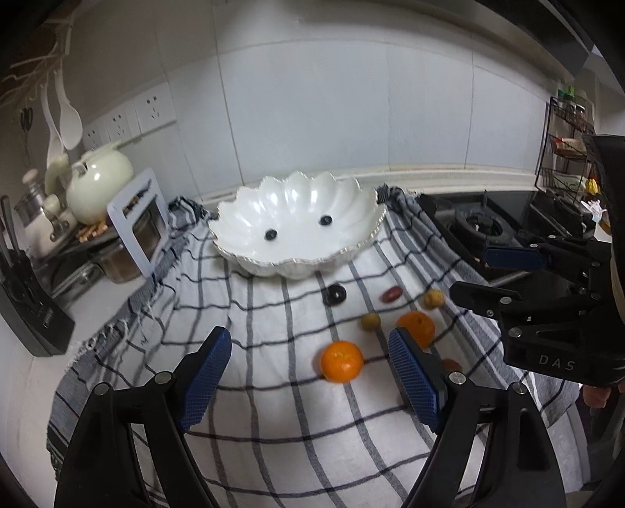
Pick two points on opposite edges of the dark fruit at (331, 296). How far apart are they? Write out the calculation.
Real size: about 3.1 cm
Opposite edges: (323, 300), (345, 290)
Size in the image = sqrt((345 - 323)^2 + (300 - 290)^2) = 24 px
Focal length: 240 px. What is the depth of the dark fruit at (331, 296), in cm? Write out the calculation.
Distance from the camera = focal length * real size / size in the image = 240 * 3.1 / 24 = 31.0 cm
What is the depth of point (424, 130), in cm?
46.1
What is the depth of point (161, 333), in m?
0.289
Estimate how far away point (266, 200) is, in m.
0.465
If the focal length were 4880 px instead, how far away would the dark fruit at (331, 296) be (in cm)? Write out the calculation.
Distance from the camera = focal length * real size / size in the image = 4880 * 3.1 / 24 = 630.3 cm
